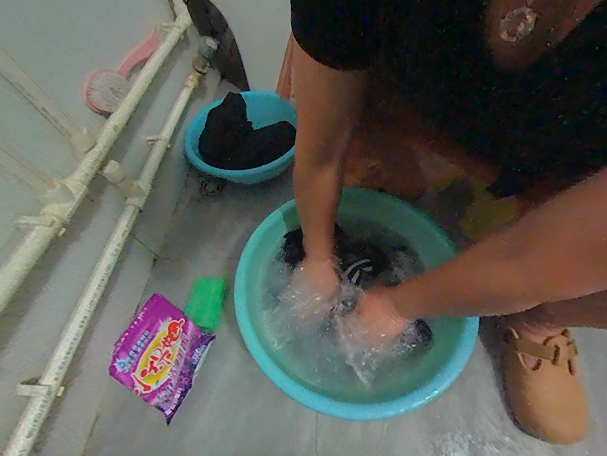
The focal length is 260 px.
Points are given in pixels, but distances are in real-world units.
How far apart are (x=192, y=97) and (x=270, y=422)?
802mm

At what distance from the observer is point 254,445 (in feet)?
1.49

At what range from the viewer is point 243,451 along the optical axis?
0.45m

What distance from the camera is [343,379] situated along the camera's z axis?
1.327 feet

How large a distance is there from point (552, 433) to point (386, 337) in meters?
0.29

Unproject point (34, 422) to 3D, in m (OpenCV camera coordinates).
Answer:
(-0.341, 0.248, 0.333)

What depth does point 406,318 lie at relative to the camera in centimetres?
43.7

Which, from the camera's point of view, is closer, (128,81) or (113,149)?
(113,149)

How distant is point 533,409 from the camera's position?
16.93 inches

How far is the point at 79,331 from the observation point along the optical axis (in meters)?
0.40

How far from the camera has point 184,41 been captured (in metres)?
0.72

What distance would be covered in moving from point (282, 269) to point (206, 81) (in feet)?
2.19

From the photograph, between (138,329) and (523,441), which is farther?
(138,329)

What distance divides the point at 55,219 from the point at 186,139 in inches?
16.03

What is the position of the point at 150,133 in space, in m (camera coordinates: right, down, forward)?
(-0.357, -0.219, 0.613)

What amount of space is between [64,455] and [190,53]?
920 millimetres

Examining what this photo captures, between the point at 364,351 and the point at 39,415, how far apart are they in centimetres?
45.0

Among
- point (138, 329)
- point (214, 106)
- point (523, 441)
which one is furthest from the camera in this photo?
point (214, 106)

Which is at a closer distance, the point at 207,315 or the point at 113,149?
the point at 113,149

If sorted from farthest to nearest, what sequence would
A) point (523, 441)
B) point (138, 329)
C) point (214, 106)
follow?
point (214, 106) → point (138, 329) → point (523, 441)

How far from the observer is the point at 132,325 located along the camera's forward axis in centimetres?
54.8

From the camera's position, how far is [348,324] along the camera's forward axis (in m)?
0.45

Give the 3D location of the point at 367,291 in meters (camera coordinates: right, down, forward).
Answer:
(0.116, 0.116, 0.473)
